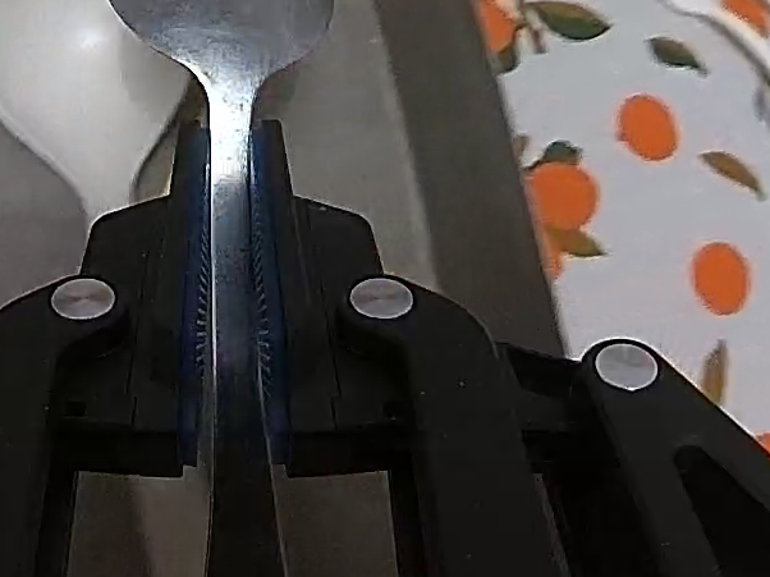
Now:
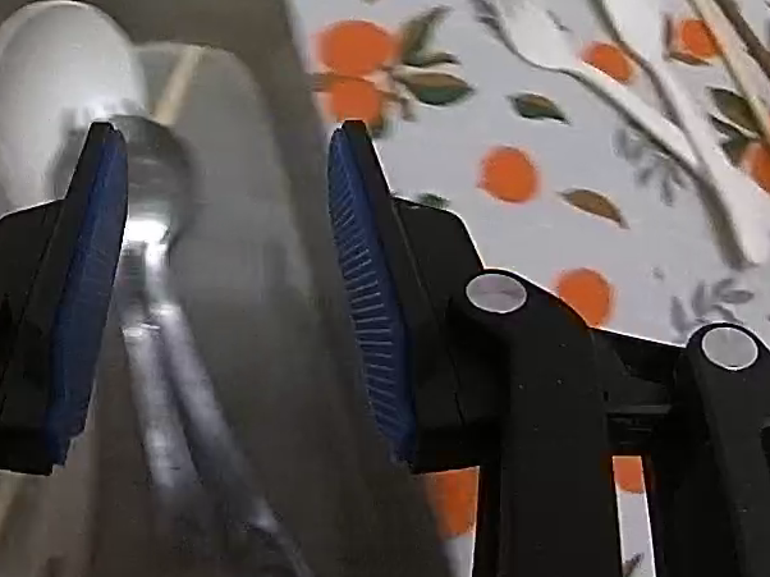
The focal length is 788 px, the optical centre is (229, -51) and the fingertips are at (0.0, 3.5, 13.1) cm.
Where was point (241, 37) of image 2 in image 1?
out of view
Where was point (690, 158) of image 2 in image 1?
out of view
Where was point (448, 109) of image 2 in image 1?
[582, 45]
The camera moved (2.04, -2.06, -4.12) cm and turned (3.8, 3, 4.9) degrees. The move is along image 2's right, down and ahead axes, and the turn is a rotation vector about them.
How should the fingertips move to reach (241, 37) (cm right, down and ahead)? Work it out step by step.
Same point in image 1: out of view, so can't triangulate
Depth by eye ≈ 25.4 cm
Right of the camera = (x - centre x) * depth / focal length = (241 - 229) * 25.4 / 788 = 0.4 cm
Down from the camera = (y - centre y) * depth / focal length = (37 - (-51)) * 25.4 / 788 = 2.8 cm
From the fingertips = (right, down, depth) - fingertips = (0.4, 2.8, 25.4) - (0.0, 3.5, 13.1) = (0.4, -0.7, 12.3) cm
If I closed now, would that point be between the fingertips? no
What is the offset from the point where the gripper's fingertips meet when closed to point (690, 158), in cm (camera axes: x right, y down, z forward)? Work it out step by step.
Same point in image 1: out of view, so can't triangulate
Depth by eye ≈ 23.9 cm
Right of the camera ≈ 16.4 cm
Down from the camera ≈ 7.5 cm
From the fingertips = (right, down, depth) - fingertips = (16.4, 7.5, 23.9) - (0.0, 3.5, 13.1) = (16.4, 4.0, 10.8) cm
If I closed now, would that point be between the fingertips? no
